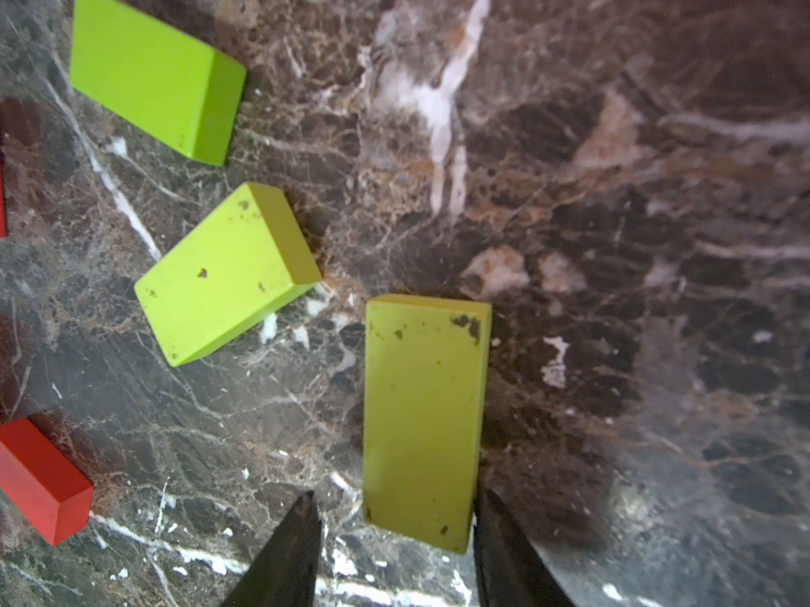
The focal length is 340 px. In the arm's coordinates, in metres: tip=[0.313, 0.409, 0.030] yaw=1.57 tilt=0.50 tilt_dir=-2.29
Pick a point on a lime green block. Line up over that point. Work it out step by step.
Lime green block: pixel (423, 421)
Where the gripper would land: (395, 506)
Error right in the image ≈ 0.009 m
Error up in the image ≈ 0.026 m
Image right, in the arm's axes = (cos(yaw), sin(yaw)) = (cos(1.57), sin(1.57)) = (0.001, 1.000)
Image up, in the arm's axes = (-sin(yaw), cos(yaw)) = (-1.000, 0.001)
Move = error right · image right + error up · image up = 0.009 · (0.001, 1.000) + 0.026 · (-1.000, 0.001) = (-0.026, 0.009) m
Target = tip + move = (0.313, 0.409) + (-0.026, 0.009) = (0.287, 0.418) m
Distance to move = √((-0.026)² + 0.009²) = 0.028 m
Lined up already (within 0.02 m)? 0.028 ≥ 0.02, so no
